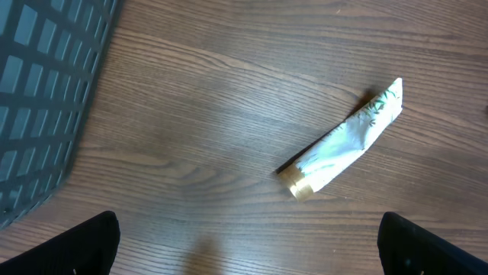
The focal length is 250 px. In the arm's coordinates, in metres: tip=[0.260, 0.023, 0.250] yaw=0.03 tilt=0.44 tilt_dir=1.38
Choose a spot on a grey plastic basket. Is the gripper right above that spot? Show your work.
Grey plastic basket: pixel (56, 31)
Going straight down, the gripper lands at: (224, 157)
Gap right in the image ~ -0.143 m
Gap up in the image ~ 0.116 m
Image right, in the arm's axes = (cos(yaw), sin(yaw)) = (cos(0.03), sin(0.03)) = (1.000, 0.030)
Image up, in the arm's axes = (-sin(yaw), cos(yaw)) = (-0.030, 1.000)
Move = gap right * image right + gap up * image up = -0.143 * (1.000, 0.030) + 0.116 * (-0.030, 1.000) = (-0.146, 0.112) m
Goal = tip + move = (0.260, 0.023) + (-0.146, 0.112) = (0.114, 0.135) m
Length of the move = sqrt((-0.146)**2 + 0.112**2) = 0.184 m
Lined up (within 0.02 m)? 0.184 >= 0.02, so no
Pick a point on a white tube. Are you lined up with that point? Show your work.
White tube: pixel (339, 148)
Going straight down, the gripper lands at: (224, 157)
Gap right in the image ~ 0.156 m
Gap up in the image ~ 0.014 m
Image right, in the arm's axes = (cos(yaw), sin(yaw)) = (cos(0.03), sin(0.03)) = (1.000, 0.030)
Image up, in the arm's axes = (-sin(yaw), cos(yaw)) = (-0.030, 1.000)
Move = gap right * image right + gap up * image up = 0.156 * (1.000, 0.030) + 0.014 * (-0.030, 1.000) = (0.156, 0.019) m
Goal = tip + move = (0.260, 0.023) + (0.156, 0.019) = (0.416, 0.042) m
Length of the move = sqrt(0.156**2 + 0.019**2) = 0.157 m
Lined up (within 0.02 m)? 0.157 >= 0.02, so no
